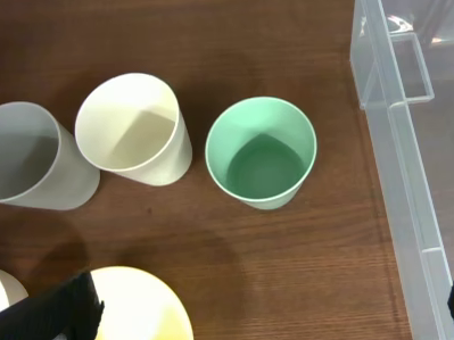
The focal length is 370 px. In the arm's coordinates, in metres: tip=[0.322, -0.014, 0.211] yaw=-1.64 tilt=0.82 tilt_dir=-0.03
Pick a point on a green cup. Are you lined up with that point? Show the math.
Green cup: at (261, 139)
Where the gripper would land if lowered vertically: (289, 294)
Gap right in the image ≈ -0.024 m
Gap up in the image ≈ 0.127 m
Image right, in the arm's axes = (cos(yaw), sin(yaw)) = (cos(-1.64), sin(-1.64)) = (-0.069, -0.998)
Image up, in the arm's axes = (-sin(yaw), cos(yaw)) = (0.998, -0.069)
Move = gap right * image right + gap up * image up = -0.024 * (-0.069, -0.998) + 0.127 * (0.998, -0.069) = (0.128, 0.015) m
Goal = tip + move = (0.322, -0.014) + (0.128, 0.015) = (0.450, 0.001) m
Length of the move = sqrt(0.128^2 + 0.015^2) = 0.129 m
Lined up (within 0.02 m)? 0.129 >= 0.02, so no
